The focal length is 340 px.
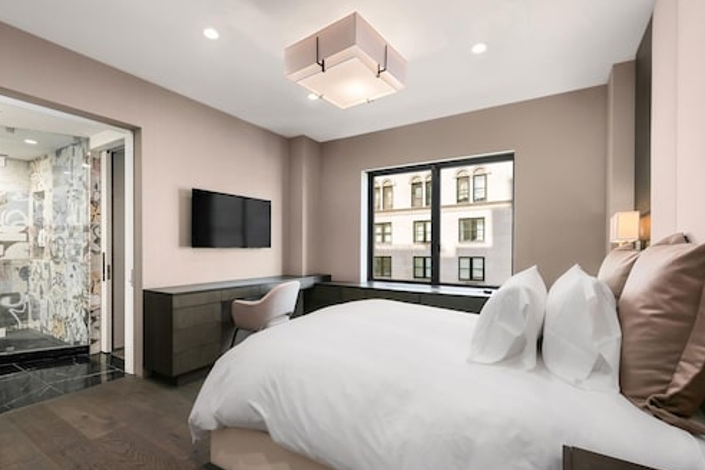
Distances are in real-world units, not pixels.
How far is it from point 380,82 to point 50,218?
4.10 meters

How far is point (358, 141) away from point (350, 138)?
0.15m

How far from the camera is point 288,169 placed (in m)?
4.79

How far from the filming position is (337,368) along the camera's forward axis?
1.33 m

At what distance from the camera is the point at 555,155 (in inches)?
131

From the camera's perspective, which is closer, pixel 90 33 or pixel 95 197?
pixel 90 33

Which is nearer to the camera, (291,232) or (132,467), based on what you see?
(132,467)

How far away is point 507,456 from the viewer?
0.92m

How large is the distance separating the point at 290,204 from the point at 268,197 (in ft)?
1.19

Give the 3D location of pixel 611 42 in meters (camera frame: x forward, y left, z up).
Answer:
(2.49, -1.87, 1.38)

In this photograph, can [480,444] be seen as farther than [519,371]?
No

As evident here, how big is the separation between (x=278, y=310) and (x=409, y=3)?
254 centimetres

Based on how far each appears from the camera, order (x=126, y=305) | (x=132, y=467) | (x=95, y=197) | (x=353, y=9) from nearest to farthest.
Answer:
(x=132, y=467) → (x=353, y=9) → (x=126, y=305) → (x=95, y=197)

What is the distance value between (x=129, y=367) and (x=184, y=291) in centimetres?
96

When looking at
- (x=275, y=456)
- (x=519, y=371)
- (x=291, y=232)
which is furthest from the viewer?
(x=291, y=232)

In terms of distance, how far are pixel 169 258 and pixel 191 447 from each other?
1926 mm

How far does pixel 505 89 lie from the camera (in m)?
3.25

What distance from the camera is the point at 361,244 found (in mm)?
4502

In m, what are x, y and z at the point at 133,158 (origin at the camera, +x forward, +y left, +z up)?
(3.19, 1.96, 0.68)

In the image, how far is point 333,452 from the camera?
1193 mm

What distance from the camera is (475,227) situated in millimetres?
4410

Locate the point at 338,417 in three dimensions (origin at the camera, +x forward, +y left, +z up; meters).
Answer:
(1.21, 0.05, -0.67)

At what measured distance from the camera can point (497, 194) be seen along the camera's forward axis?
399 centimetres
